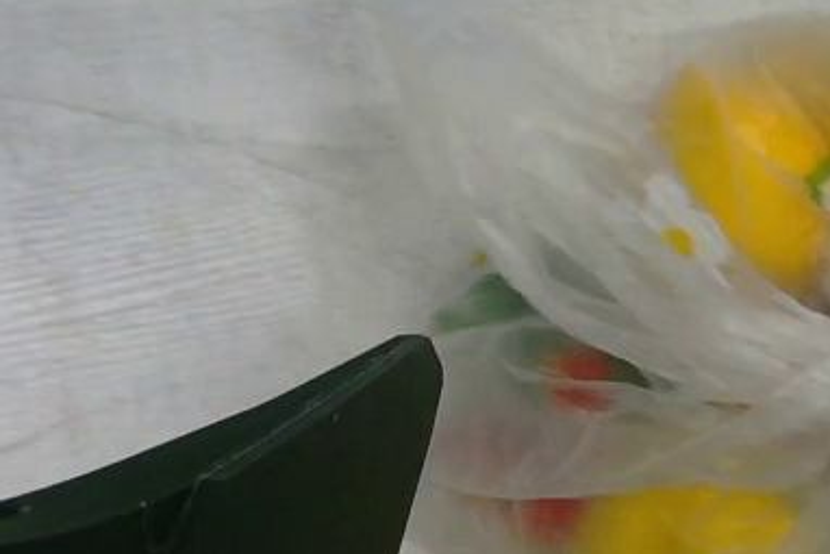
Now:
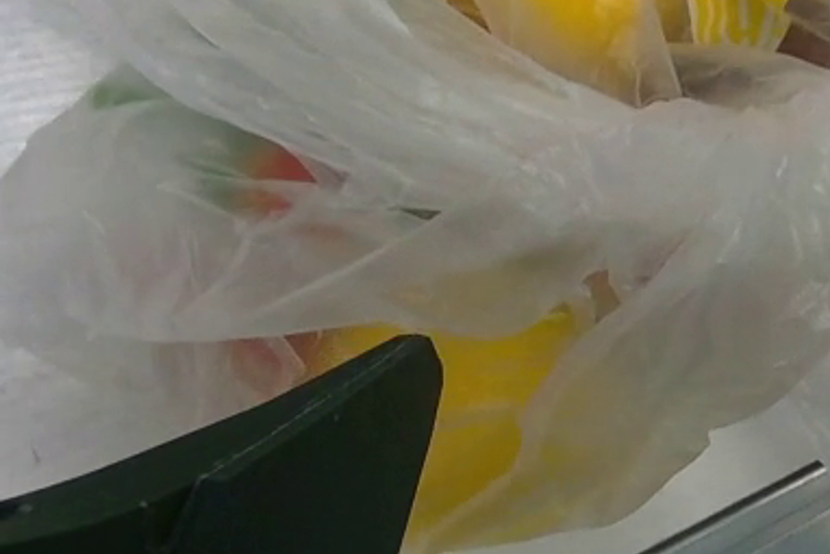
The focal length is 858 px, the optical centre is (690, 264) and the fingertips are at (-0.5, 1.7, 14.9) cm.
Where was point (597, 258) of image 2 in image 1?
out of view
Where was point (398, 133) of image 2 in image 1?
[716, 352]
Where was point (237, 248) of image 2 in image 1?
[582, 435]
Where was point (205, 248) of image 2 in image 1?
[557, 435]
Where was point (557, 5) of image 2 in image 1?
[776, 251]
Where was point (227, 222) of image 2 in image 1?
[573, 415]
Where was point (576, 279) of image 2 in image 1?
[824, 451]
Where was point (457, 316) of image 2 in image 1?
[745, 478]
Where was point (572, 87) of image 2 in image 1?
[814, 316]
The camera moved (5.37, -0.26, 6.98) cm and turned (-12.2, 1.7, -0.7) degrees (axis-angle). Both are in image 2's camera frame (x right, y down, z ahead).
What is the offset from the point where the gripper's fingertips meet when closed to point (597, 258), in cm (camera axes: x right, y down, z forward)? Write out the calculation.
Match in image 1: out of view, so can't triangulate
Estimated depth: about 14.9 cm
Right of the camera = (x - centre x) * depth / focal length = (597 - 690) * 14.9 / 858 = -1.6 cm
Down from the camera = (y - centre y) * depth / focal length = (258 - 264) * 14.9 / 858 = -0.1 cm
Offset = (right, down, depth) - fingertips = (-1.6, -0.1, 14.9) - (-0.5, 1.7, 14.9) = (-1.1, -1.8, 0.0) cm
Between the fingers? maybe
